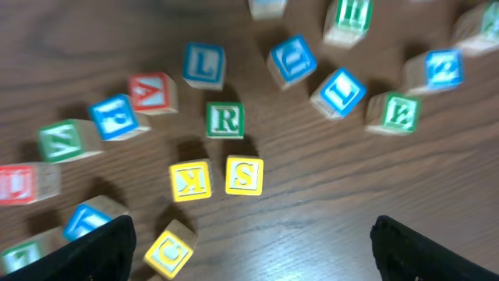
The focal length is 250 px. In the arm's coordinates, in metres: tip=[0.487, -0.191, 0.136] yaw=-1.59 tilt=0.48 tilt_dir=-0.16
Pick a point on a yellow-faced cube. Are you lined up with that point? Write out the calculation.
Yellow-faced cube: at (245, 166)
Spot straight below the gripper: (240, 184)
Error right in the image ≈ 0.004 m
Error up in the image ≈ 0.014 m
Image right, in the arm's axes = (cos(yaw), sin(yaw)) = (cos(-1.59), sin(-1.59)) = (-0.019, -1.000)
Image up, in the arm's axes = (-sin(yaw), cos(yaw)) = (1.000, -0.019)
Move = error right × image right + error up × image up = 0.004 × (-0.019, -1.000) + 0.014 × (1.000, -0.019) = (0.014, -0.004) m
Goal = tip + move = (0.487, -0.191) + (0.014, -0.004) = (0.501, -0.195) m
Distance to move = √(0.014² + (-0.004)²) = 0.015 m
Lined up (within 0.02 m)? 0.015 < 0.02, so yes
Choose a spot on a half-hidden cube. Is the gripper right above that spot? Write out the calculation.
Half-hidden cube: at (291, 62)
Spot straight below the gripper: (240, 184)
Error right in the image ≈ 0.042 m
Error up in the image ≈ 0.101 m
Image right, in the arm's axes = (cos(yaw), sin(yaw)) = (cos(-1.59), sin(-1.59)) = (-0.019, -1.000)
Image up, in the arm's axes = (-sin(yaw), cos(yaw)) = (1.000, -0.019)
Move = error right × image right + error up × image up = 0.042 × (-0.019, -1.000) + 0.101 × (1.000, -0.019) = (0.100, -0.044) m
Goal = tip + move = (0.487, -0.191) + (0.100, -0.044) = (0.587, -0.235) m
Distance to move = √(0.100² + (-0.044)²) = 0.109 m
Lined up (within 0.02 m)? 0.109 ≥ 0.02, so no
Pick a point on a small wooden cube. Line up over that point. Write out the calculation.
Small wooden cube: at (170, 252)
Spot straight below the gripper: (240, 184)
Error right in the image ≈ -0.056 m
Error up in the image ≈ -0.056 m
Image right, in the arm's axes = (cos(yaw), sin(yaw)) = (cos(-1.59), sin(-1.59)) = (-0.019, -1.000)
Image up, in the arm's axes = (-sin(yaw), cos(yaw)) = (1.000, -0.019)
Move = error right × image right + error up × image up = -0.056 × (-0.019, -1.000) + (-0.056) × (1.000, -0.019) = (-0.055, 0.057) m
Goal = tip + move = (0.487, -0.191) + (-0.055, 0.057) = (0.432, -0.134) m
Distance to move = √((-0.055)² + 0.057²) = 0.079 m
Already lined up (within 0.02 m)? 0.079 ≥ 0.02, so no
